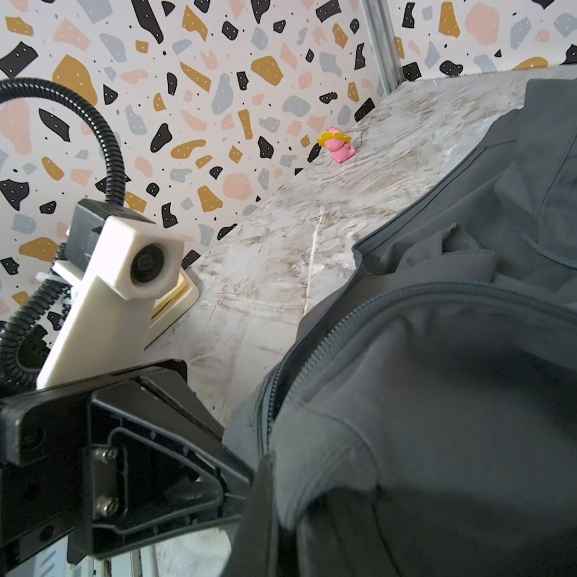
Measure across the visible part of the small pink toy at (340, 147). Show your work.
Real size ≈ 6.0 cm
Edge pixels: (325, 132), (350, 157)
Size in the image = sqrt((350 - 325)^2 + (157 - 132)^2) = 35 px
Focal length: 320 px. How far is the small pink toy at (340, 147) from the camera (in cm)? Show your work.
Depth = focal length * real size / size in the image = 320 * 6.0 / 35 = 54.9 cm
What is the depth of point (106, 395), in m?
0.138
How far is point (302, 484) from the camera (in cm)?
6.9
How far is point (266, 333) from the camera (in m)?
0.377
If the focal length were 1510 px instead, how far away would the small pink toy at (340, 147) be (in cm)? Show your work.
Depth = focal length * real size / size in the image = 1510 * 6.0 / 35 = 258.9 cm
